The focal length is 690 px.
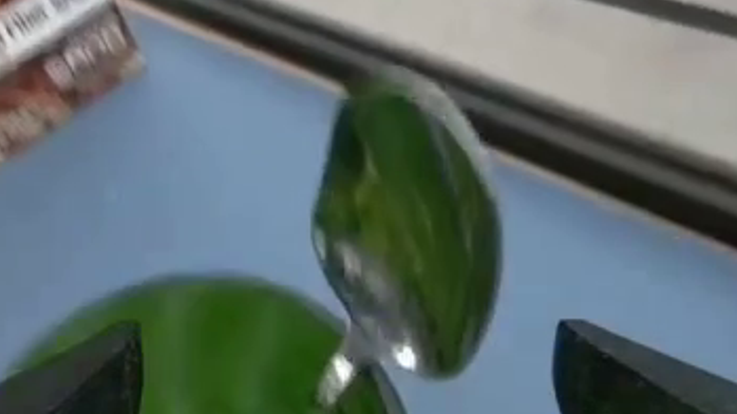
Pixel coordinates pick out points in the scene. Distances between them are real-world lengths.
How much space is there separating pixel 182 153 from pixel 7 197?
0.298 feet

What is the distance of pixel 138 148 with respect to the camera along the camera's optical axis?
0.320 m

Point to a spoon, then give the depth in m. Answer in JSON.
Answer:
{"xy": [404, 248], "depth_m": 0.093}

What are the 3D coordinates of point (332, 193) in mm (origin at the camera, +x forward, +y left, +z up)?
(101, 6, 2)

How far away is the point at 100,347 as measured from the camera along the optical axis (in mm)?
88

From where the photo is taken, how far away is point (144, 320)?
0.137 metres

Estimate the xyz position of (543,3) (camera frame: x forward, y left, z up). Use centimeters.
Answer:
(161.7, -38.8, 46.0)

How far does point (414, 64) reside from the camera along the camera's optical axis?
306 mm

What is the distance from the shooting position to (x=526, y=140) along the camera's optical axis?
0.919 feet

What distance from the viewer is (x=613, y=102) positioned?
1.415m

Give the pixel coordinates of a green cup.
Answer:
(174, 398)

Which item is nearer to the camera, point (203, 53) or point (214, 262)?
point (214, 262)

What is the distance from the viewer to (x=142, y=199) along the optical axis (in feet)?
0.986

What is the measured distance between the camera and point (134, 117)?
33.4 centimetres

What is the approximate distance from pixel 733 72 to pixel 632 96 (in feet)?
0.633

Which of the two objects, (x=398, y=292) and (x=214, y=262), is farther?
(x=214, y=262)

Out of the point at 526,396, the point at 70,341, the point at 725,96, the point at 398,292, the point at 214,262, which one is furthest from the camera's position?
the point at 725,96

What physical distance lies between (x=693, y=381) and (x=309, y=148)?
9.27 inches

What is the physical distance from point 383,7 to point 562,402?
65.40 inches
